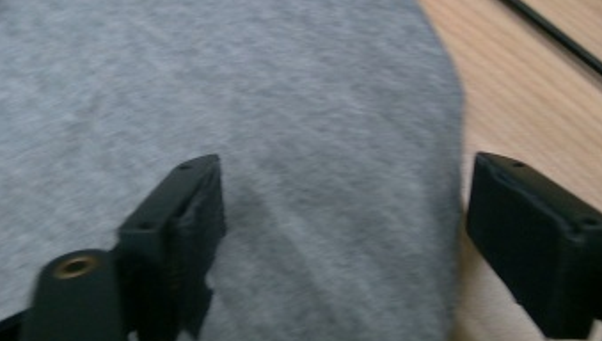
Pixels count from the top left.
In terms of distance to the camera, between pixel x=398, y=214 and pixel x=331, y=31 the larger belongs to pixel x=331, y=31.
Relative to the camera, pixel x=54, y=31 sits at a depth of 13.0 cm.
Pixel x=6, y=134 lies at a distance from pixel x=398, y=214 of about 12.0 cm.
In this image, the depth of pixel x=6, y=134 is roughly 11.9 cm.
The estimated distance from pixel x=75, y=214 to pixel x=54, y=31 is 6.6 cm.
